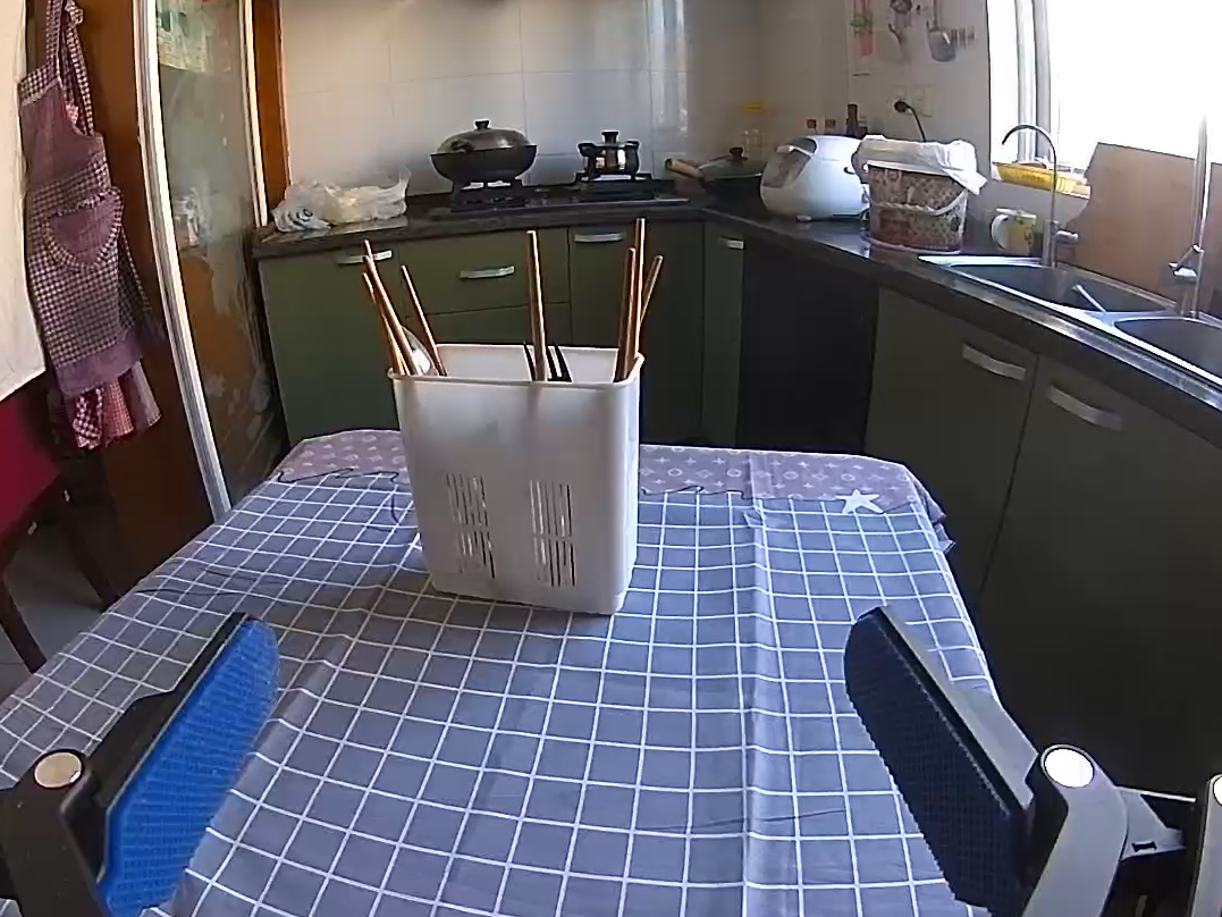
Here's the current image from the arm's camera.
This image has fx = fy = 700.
The gripper's maximum opening is 30 cm. Is the white utensil holder located at (524, 472) narrow enough to go between the fingers?
A. Yes B. No
-> A.
i want the grey checked cloth located at (537, 882) where the white utensil holder located at (524, 472) is. how far left/right, up/down and forward/back in camera terms?
A. 0.9 cm to the left, 17.3 cm down, 14.3 cm forward B. 0.9 cm to the left, 17.3 cm up, 14.3 cm forward
-> B.
